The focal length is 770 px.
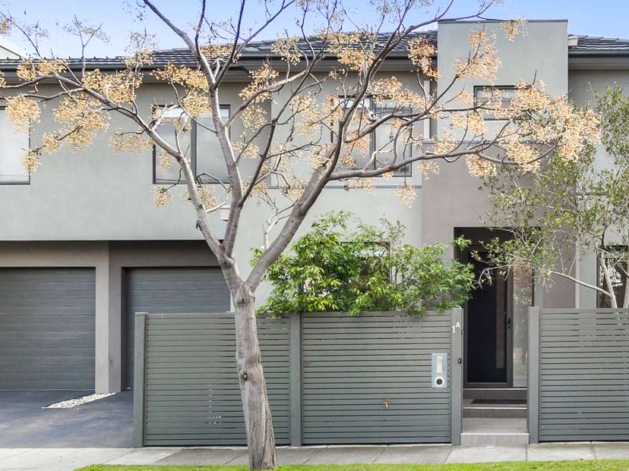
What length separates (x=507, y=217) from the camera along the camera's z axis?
39.0 feet

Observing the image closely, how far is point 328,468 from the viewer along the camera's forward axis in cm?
904

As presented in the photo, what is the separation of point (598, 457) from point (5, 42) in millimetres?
18464

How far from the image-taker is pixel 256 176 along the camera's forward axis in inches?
345

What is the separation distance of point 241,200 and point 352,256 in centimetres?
251

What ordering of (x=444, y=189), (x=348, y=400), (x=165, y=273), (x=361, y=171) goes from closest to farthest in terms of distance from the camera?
1. (x=361, y=171)
2. (x=348, y=400)
3. (x=444, y=189)
4. (x=165, y=273)

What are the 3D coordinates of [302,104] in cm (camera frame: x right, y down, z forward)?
(-16, -191, 1123)

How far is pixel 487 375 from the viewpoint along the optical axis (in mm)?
13646

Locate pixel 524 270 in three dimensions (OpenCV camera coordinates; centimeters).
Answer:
(362, 60, 1291)

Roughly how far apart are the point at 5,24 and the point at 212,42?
8.25 ft

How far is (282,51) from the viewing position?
1025cm

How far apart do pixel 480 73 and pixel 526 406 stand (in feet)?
19.0

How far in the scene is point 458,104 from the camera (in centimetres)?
1332

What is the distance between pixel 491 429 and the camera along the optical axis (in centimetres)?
1141

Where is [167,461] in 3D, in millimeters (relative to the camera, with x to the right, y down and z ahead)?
(-1883, 2935, 10259)

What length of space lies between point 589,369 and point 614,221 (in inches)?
86.0

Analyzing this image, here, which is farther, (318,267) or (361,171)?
(318,267)

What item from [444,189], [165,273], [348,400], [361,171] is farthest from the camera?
[165,273]

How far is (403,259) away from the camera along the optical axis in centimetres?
1094

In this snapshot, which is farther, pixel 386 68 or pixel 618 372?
pixel 386 68

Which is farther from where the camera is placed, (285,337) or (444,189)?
(444,189)

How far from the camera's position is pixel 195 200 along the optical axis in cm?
927

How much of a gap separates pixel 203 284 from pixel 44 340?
364 cm
